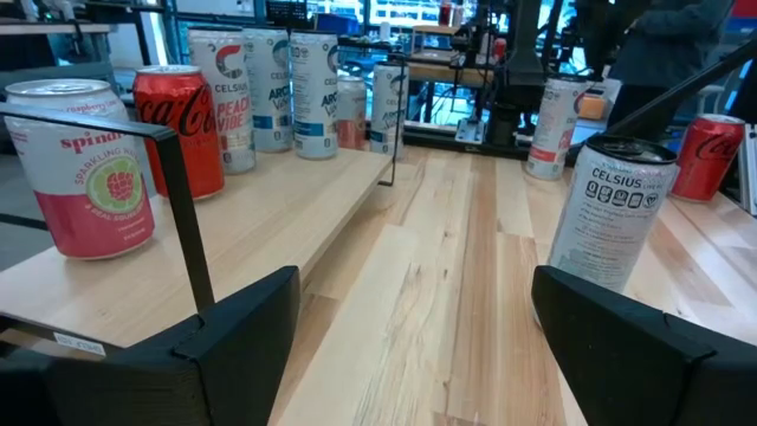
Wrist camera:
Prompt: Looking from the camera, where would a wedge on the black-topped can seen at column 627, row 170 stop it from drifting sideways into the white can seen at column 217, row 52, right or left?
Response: Left.

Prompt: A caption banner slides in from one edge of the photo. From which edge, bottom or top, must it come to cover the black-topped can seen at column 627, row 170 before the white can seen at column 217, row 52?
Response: Bottom.

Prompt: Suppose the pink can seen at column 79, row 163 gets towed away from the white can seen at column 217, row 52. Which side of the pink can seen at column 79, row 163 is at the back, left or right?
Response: Right.

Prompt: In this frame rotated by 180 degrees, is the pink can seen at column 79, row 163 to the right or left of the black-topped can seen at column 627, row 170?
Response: Right.

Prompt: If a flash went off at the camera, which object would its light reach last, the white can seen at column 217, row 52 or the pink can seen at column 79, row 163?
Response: The white can.

